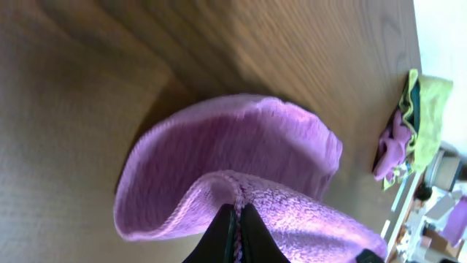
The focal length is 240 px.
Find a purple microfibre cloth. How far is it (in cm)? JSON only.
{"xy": [396, 135], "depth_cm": 48.9}
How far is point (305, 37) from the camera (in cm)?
23.7
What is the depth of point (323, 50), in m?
0.266
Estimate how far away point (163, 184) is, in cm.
16.9
